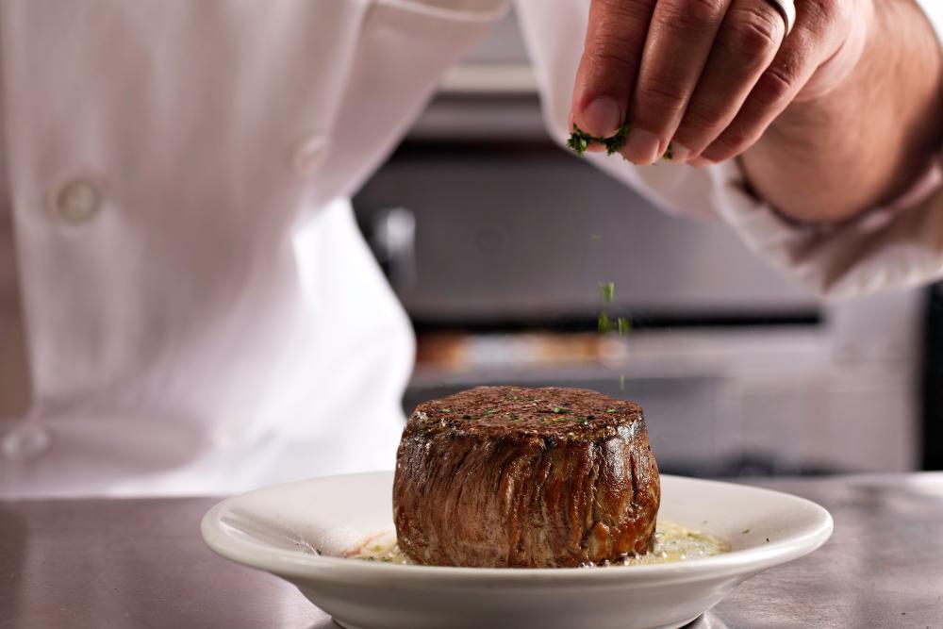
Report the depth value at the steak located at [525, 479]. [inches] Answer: 20.7 inches.
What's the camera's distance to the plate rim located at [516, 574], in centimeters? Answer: 46.4 centimeters.
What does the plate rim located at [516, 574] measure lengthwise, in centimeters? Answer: 18.5 centimeters.
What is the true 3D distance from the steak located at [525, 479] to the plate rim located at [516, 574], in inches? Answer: 2.6 inches.
